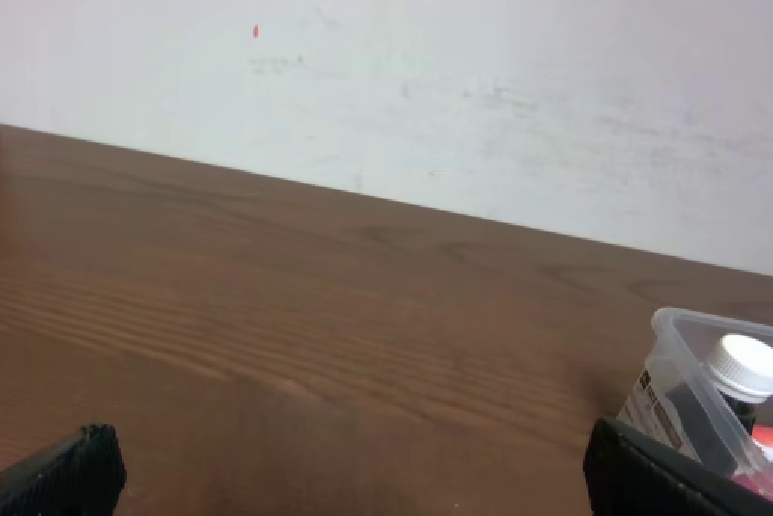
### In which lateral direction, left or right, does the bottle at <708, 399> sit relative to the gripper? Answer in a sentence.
For alignment with the bottle at <708, 399>, the direction of travel is right.

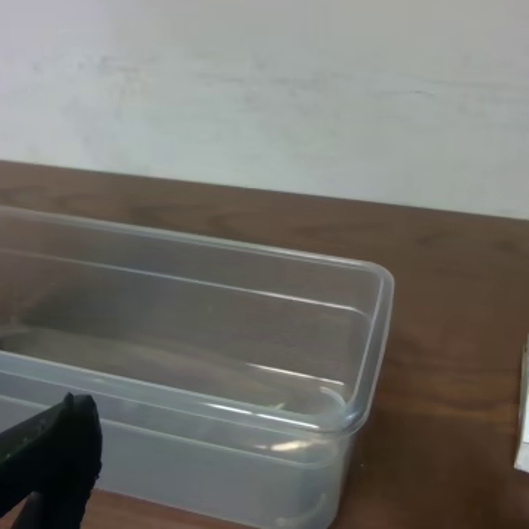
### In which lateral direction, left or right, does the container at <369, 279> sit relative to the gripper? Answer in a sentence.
For alignment with the container, the direction of travel is right.

